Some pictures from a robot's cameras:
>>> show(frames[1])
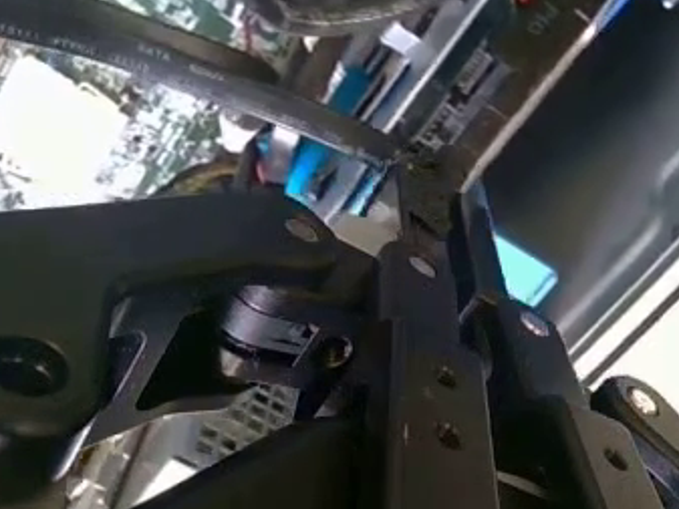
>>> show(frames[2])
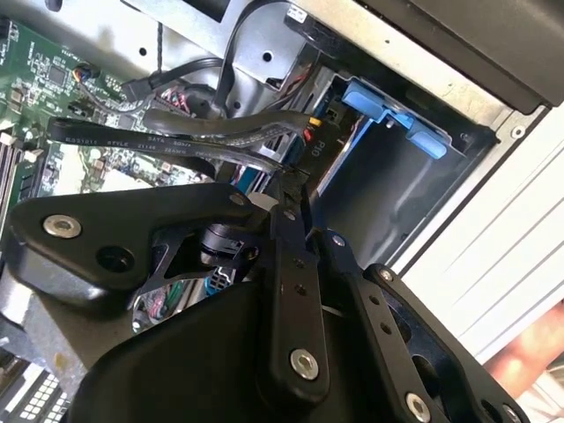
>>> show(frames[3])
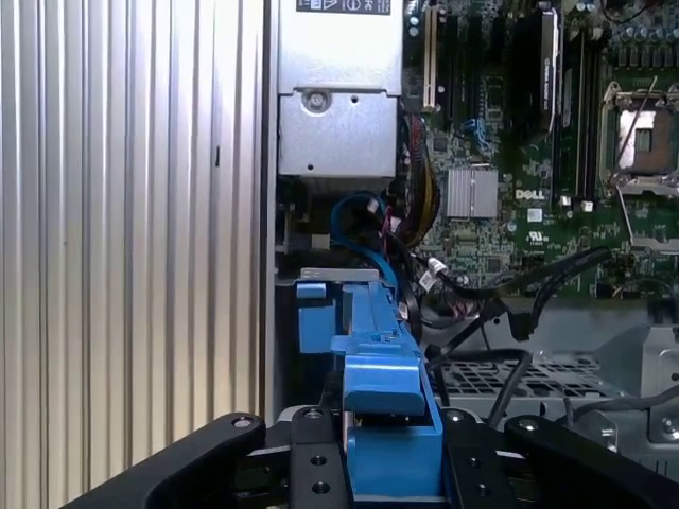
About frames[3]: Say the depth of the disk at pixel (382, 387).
107 mm
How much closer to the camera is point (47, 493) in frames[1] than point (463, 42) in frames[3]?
288 mm
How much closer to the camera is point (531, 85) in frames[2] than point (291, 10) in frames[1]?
56 mm
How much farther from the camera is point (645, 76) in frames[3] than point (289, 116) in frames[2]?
224 mm
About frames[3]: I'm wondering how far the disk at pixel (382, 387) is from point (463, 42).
349 mm
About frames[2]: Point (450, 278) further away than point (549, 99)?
yep
